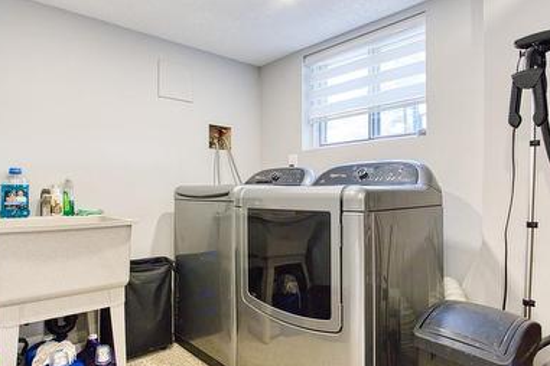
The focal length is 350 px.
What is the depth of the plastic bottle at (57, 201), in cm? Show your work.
Opposite edges: (57, 185), (57, 215)
Physical size ≈ 18.6 cm
Size in the image = 215 - 185 = 30 px
Depth = focal length · physical size / size in the image = 350 · 18.6 / 30 = 217.0 cm
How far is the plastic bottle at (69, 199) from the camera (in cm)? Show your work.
Opposite edges: (67, 178), (69, 216)
Physical size ≈ 23.4 cm
Size in the image = √((69 - 67)² + (216 - 178)²) = 38 px
Depth = focal length · physical size / size in the image = 350 · 23.4 / 38 = 215.5 cm
